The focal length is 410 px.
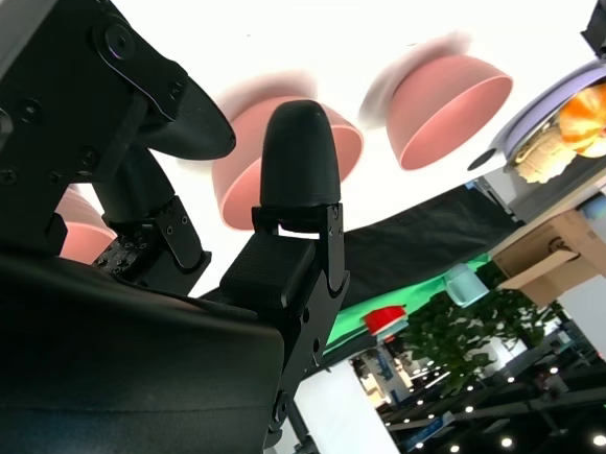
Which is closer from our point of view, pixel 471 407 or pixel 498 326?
pixel 498 326

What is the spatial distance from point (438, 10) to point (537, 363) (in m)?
5.227

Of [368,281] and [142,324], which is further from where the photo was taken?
[368,281]

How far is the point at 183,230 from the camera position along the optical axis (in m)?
0.129

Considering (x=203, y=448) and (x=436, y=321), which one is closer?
(x=203, y=448)

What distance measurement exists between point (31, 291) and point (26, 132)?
1.04 inches

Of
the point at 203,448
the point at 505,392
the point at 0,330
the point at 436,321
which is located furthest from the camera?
the point at 505,392

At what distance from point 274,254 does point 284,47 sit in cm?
19.5

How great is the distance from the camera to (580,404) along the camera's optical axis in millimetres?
4111

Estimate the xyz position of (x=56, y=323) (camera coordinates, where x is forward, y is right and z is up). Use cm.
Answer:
(5.5, -3.4, -1.3)

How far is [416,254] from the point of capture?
93.3 cm

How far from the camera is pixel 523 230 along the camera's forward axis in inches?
70.12

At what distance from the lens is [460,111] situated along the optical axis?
408 millimetres

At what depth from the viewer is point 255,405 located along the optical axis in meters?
0.084

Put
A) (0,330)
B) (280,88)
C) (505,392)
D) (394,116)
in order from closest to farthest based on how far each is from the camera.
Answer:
(0,330)
(280,88)
(394,116)
(505,392)

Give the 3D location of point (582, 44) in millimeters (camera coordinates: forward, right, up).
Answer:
(526, 355, 233)

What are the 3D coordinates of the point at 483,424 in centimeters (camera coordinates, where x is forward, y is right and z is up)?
(473.8, 208.0, -228.3)

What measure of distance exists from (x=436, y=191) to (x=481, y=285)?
1.170 feet

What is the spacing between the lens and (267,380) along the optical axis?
0.086 meters

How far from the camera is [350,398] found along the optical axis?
1882 mm

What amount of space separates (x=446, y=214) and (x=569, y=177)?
0.932m

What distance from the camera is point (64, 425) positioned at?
0.054 metres

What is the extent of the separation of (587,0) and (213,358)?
0.547 meters
